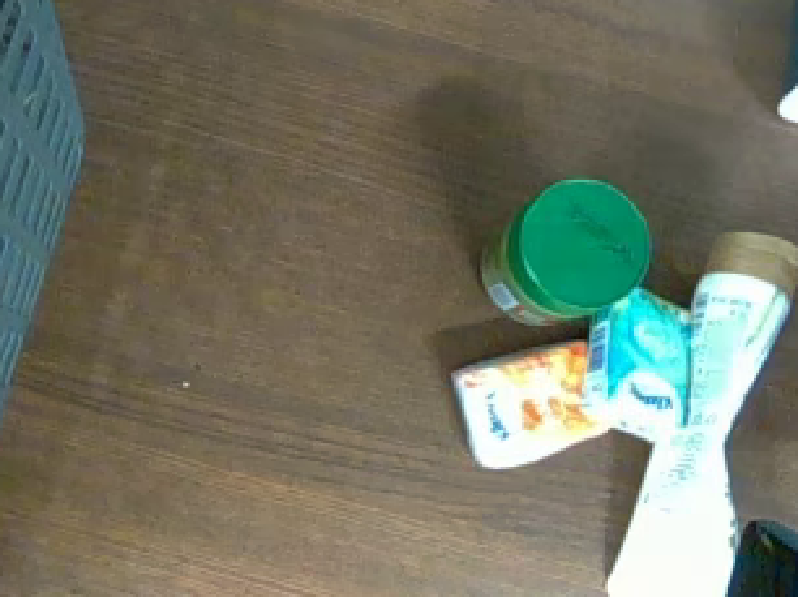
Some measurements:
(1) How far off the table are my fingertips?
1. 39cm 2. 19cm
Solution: 1
